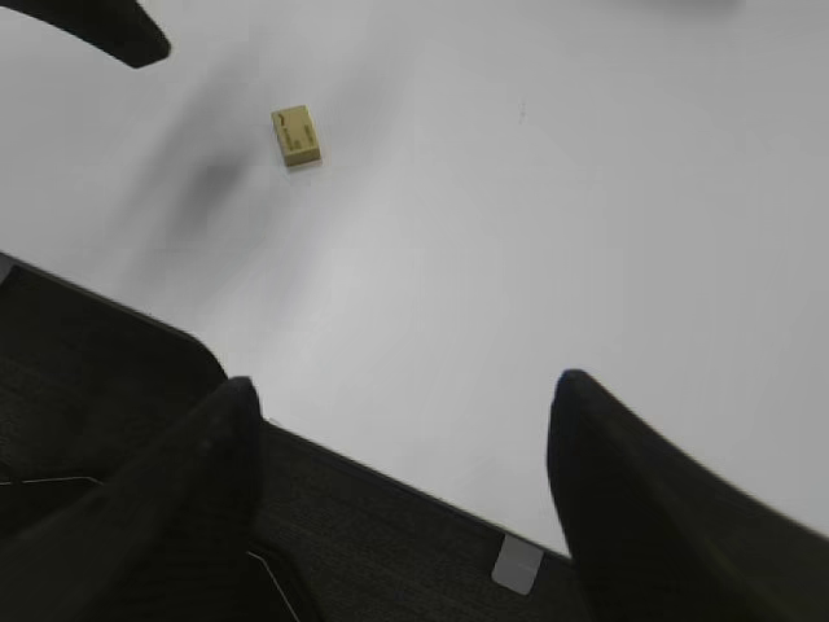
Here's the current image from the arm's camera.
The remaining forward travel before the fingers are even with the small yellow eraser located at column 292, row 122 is 0.276 meters.
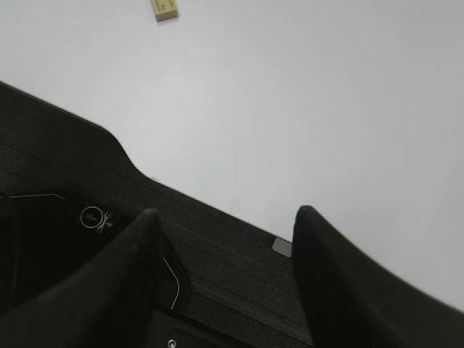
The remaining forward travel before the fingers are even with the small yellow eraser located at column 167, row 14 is 0.259 meters.
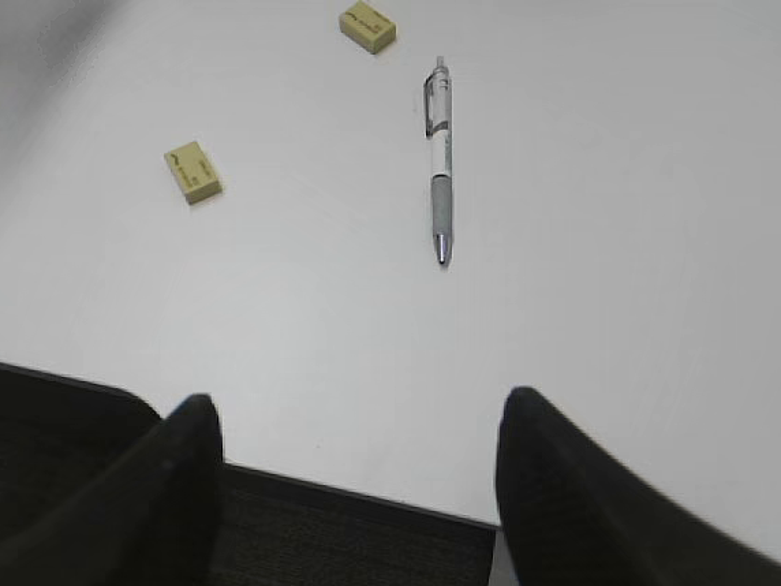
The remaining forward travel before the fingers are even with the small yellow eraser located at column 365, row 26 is 0.366 meters.
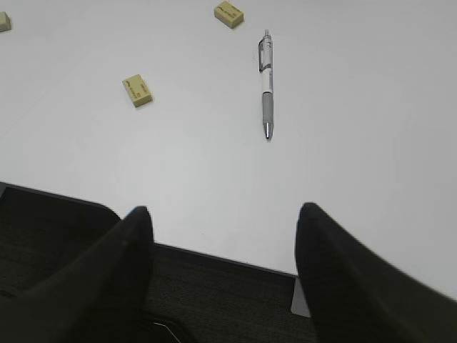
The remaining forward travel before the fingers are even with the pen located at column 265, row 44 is 0.331 meters.
